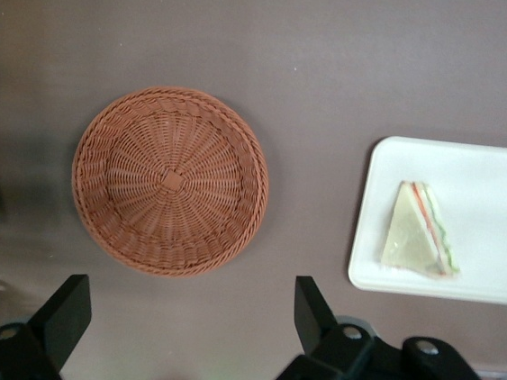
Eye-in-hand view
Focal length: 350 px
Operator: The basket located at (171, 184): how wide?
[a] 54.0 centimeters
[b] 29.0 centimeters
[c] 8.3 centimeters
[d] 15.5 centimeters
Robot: [b]
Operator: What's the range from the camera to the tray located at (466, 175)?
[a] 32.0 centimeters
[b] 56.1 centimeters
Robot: [b]
